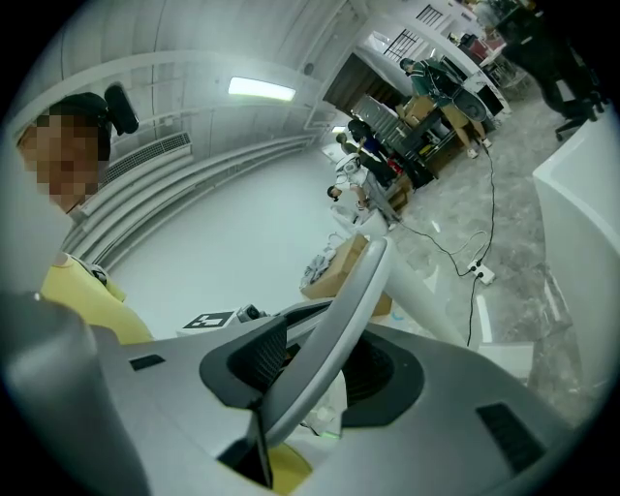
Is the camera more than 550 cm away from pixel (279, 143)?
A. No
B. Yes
A
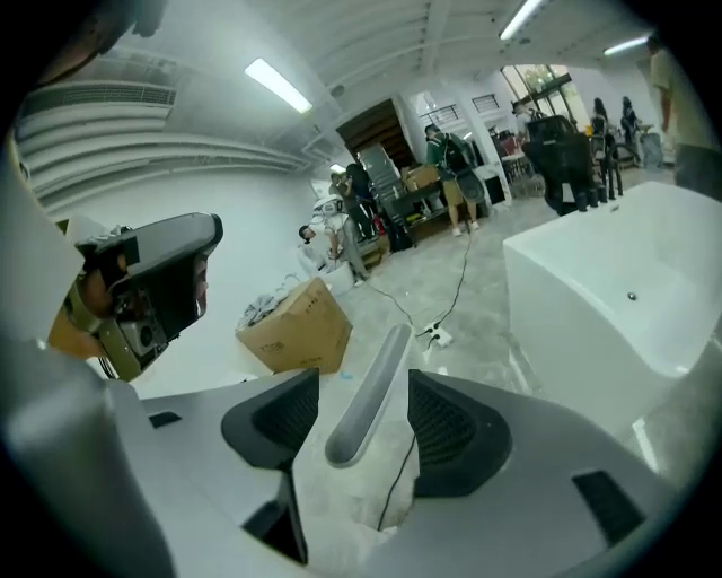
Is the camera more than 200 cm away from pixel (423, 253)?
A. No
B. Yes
B
